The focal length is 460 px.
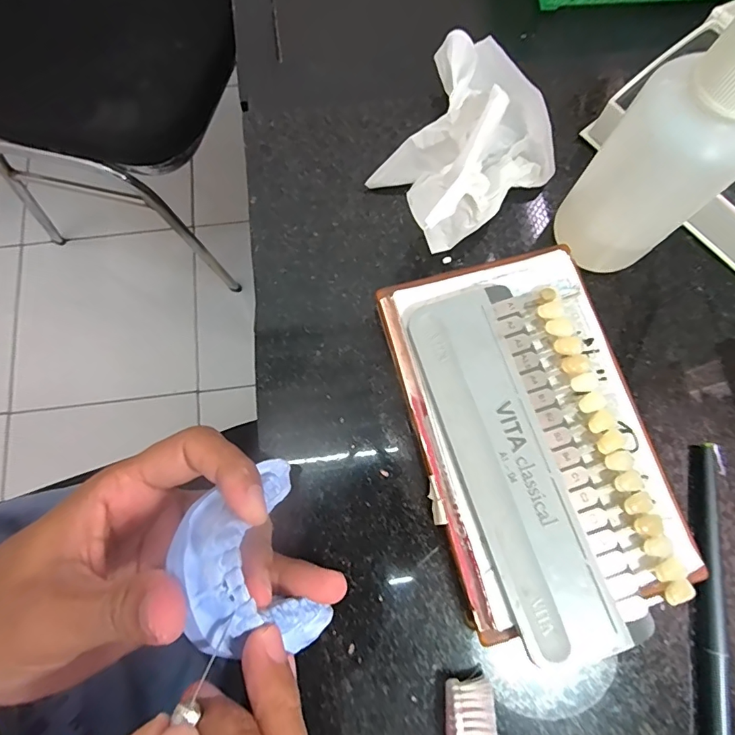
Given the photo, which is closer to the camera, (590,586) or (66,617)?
(66,617)

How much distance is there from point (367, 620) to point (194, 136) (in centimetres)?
68.2

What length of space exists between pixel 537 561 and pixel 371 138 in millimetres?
225

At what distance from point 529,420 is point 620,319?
3.31 inches

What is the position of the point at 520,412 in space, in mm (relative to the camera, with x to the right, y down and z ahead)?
(63, 18, 189)

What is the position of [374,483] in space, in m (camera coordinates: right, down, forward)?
(0.003, 0.052, 0.209)

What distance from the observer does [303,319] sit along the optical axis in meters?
0.23

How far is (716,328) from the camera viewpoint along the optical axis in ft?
0.74

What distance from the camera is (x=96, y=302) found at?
3.814ft

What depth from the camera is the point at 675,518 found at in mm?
184

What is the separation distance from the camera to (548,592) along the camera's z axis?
0.566 feet

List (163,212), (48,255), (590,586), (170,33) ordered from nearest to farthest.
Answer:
(590,586)
(170,33)
(163,212)
(48,255)

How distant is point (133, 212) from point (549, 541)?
47.48 inches

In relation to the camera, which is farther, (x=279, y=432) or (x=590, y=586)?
(x=279, y=432)

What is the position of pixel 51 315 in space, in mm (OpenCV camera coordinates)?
(-781, -128, 1139)

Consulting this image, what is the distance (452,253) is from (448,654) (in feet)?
0.60

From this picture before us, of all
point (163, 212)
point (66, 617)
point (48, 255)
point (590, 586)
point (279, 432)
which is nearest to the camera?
point (66, 617)

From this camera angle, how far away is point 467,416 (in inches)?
7.51

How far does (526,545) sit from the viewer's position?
177 millimetres

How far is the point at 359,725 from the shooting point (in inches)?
7.29

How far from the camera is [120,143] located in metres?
0.63

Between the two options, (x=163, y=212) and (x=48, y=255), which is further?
(x=48, y=255)

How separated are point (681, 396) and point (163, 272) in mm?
1196
